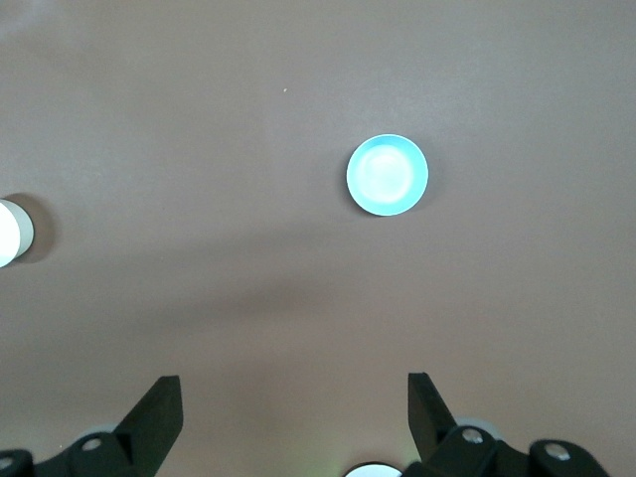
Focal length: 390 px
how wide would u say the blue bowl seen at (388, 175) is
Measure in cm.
12.5 cm
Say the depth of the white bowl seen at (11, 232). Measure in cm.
60.6 cm
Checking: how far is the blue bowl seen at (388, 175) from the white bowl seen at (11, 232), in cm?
60.5 cm
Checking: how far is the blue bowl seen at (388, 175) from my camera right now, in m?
0.609 m
